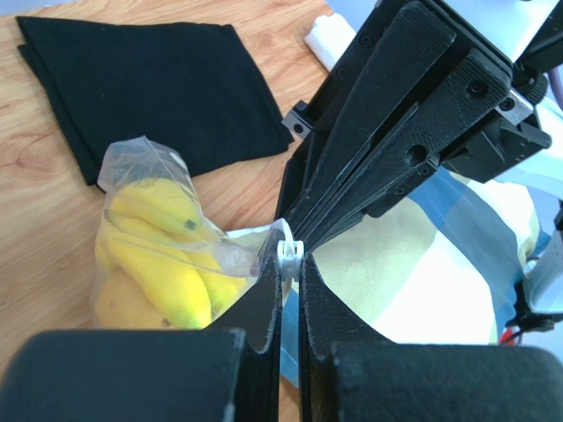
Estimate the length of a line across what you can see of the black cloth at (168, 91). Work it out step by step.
Real size: about 29.4 cm
Opposite edges: (49, 101), (266, 83)
Size in pixels = sqrt((266 - 49)^2 + (101 - 83)^2) = 218 px
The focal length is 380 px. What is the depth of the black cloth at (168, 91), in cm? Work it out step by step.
Distance from the camera = focal length * real size / size in pixels = 380 * 29.4 / 218 = 51.2 cm
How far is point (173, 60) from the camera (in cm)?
50.9
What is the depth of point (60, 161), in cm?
39.8
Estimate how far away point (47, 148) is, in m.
0.393
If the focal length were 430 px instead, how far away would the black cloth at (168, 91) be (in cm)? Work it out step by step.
Distance from the camera = focal length * real size / size in pixels = 430 * 29.4 / 218 = 58.0 cm
